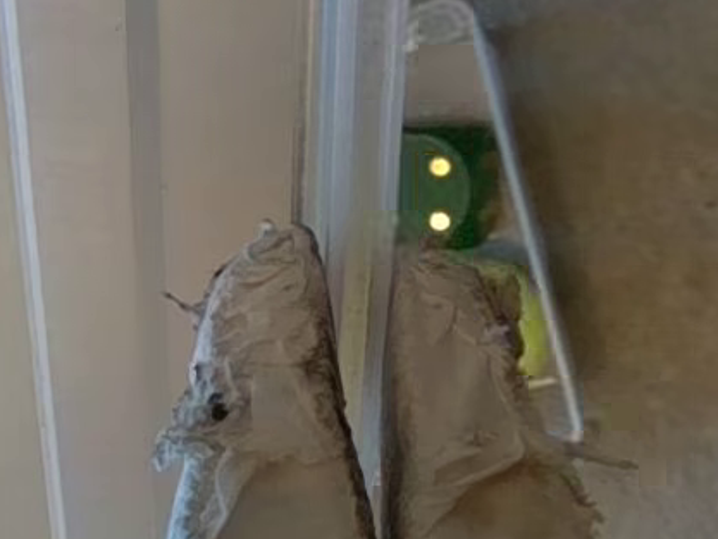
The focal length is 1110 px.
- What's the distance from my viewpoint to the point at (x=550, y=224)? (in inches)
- approx. 19.7 in
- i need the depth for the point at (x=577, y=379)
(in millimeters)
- approx. 507 mm
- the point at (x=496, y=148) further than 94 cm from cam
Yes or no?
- no
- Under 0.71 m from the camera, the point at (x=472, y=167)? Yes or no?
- yes
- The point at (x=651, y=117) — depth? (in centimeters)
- approx. 48.6 cm
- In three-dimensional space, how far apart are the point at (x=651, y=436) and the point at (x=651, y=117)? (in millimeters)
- approx. 139 mm
